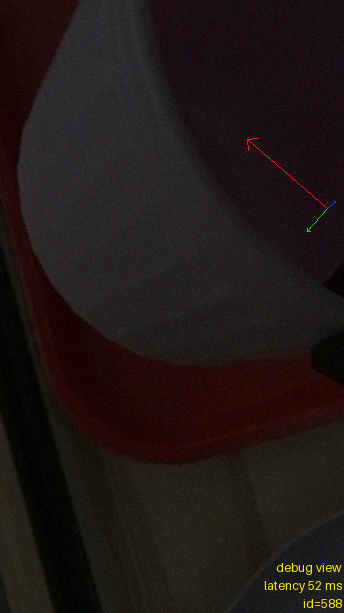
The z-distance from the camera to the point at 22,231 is 36 centimeters.
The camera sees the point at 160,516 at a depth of 35 centimeters.
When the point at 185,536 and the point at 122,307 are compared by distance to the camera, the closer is the point at 122,307.
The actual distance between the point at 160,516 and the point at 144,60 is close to 30 centimeters.
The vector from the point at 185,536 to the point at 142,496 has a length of 3 centimeters.
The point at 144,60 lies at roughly 9 centimeters from the camera.
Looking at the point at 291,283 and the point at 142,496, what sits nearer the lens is the point at 291,283.
